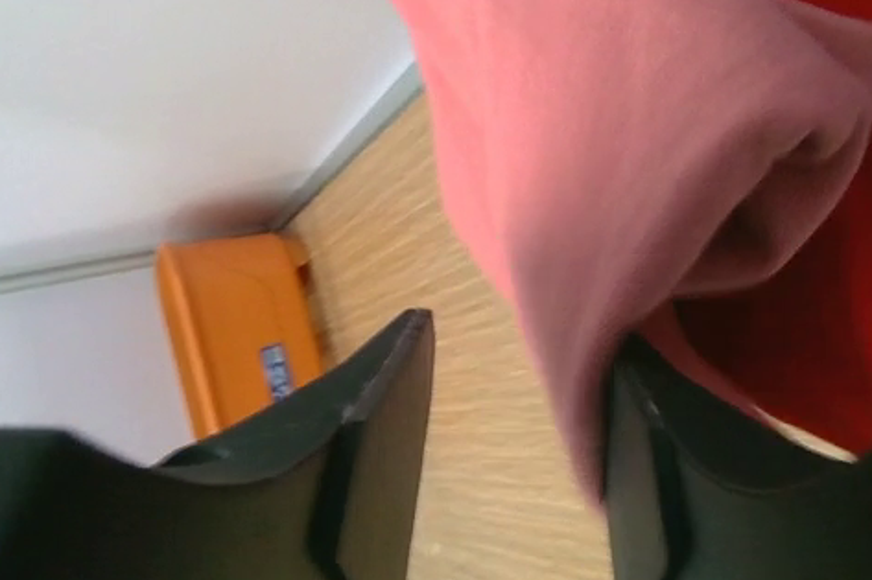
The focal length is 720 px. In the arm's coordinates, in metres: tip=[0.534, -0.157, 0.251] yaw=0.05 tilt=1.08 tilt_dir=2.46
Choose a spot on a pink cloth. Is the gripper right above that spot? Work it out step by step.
Pink cloth: pixel (649, 120)
Spot straight below the gripper: (767, 263)
Offset right in the image: about 0.017 m, after correcting for the viewing angle (in raw pixels, the point is left of the landing spot)
Offset up in the image: about 0.042 m
Image right, in the arm's axes = (cos(yaw), sin(yaw)) = (cos(0.05), sin(0.05)) = (0.999, 0.050)
Image up, in the arm's axes = (-sin(yaw), cos(yaw)) = (-0.050, 0.999)
Move = offset right * image right + offset up * image up = 0.017 * (0.999, 0.050) + 0.042 * (-0.050, 0.999) = (0.015, 0.043) m
New position = tip + move = (0.534, -0.157) + (0.015, 0.043) = (0.549, -0.114) m
Distance to move = sqrt(0.015^2 + 0.043^2) = 0.046 m
Lined up (within 0.02 m)? 0.046 >= 0.02, so no
